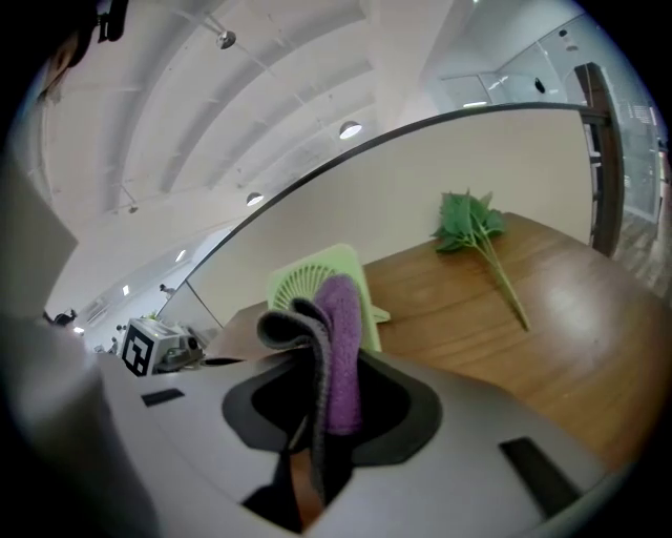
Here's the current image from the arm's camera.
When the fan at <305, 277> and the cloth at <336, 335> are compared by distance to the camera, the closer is the cloth.
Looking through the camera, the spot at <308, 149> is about four hundred two centimetres away.
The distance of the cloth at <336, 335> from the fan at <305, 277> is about nine centimetres.
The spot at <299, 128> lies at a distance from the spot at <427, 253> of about four hundred seventy-eight centimetres.
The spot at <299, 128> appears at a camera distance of three hundred twenty-three centimetres.
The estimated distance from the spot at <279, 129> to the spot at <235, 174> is one hundred seventy-seven centimetres.
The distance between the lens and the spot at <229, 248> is forty-nine centimetres.
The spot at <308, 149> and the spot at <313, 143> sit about twenty-four centimetres from each other.
